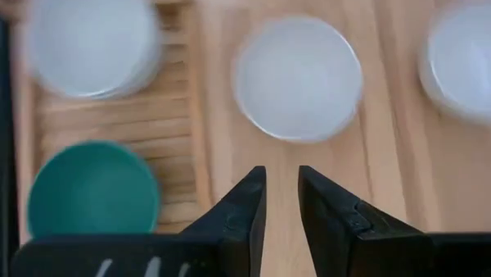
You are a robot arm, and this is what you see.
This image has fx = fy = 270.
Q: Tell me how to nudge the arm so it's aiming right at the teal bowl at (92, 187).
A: 23.6 cm left, 13.2 cm down.
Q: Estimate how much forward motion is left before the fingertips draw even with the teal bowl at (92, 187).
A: ~20.2 cm.
